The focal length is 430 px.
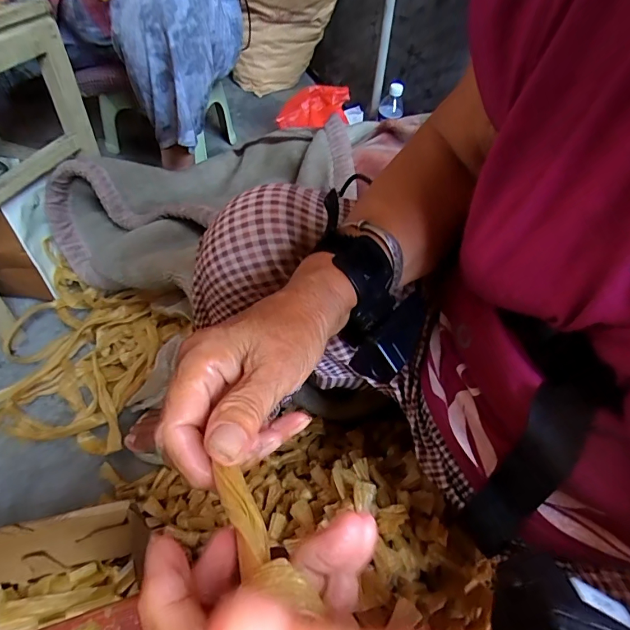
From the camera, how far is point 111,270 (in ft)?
2.205

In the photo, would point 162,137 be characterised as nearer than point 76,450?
No

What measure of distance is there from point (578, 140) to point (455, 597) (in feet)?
1.220

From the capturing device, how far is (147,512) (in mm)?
565

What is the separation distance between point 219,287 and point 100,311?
1.636ft

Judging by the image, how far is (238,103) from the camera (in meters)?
1.489

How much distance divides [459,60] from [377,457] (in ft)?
3.380

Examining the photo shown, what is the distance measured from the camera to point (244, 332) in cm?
21.1

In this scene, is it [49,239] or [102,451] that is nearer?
[102,451]

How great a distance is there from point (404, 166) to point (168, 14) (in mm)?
561

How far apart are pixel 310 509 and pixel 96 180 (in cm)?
64.6

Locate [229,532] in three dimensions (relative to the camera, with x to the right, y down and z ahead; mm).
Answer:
(-32, 80, 157)

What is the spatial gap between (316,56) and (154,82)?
41.49 inches

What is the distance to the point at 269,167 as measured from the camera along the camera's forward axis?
2.952 ft

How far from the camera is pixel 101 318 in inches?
28.25

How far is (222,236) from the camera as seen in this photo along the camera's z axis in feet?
1.042

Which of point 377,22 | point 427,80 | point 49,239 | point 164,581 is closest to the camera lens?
point 164,581

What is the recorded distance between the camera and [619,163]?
6.94 inches

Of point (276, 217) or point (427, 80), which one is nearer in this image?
point (276, 217)

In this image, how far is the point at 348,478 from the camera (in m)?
0.446

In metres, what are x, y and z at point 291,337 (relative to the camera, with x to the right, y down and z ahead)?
(-0.012, 0.011, 0.215)

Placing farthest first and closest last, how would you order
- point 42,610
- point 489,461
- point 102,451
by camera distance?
1. point 102,451
2. point 42,610
3. point 489,461

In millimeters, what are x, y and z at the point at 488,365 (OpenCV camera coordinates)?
(118, 34, 288)
